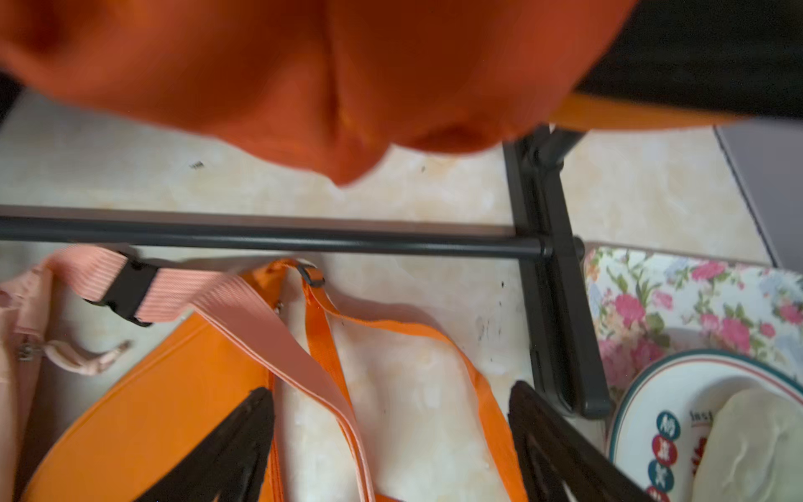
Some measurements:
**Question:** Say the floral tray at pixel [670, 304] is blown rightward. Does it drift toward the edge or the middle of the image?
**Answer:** The edge

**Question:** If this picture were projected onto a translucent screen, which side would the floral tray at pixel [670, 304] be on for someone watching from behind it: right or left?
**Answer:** Left

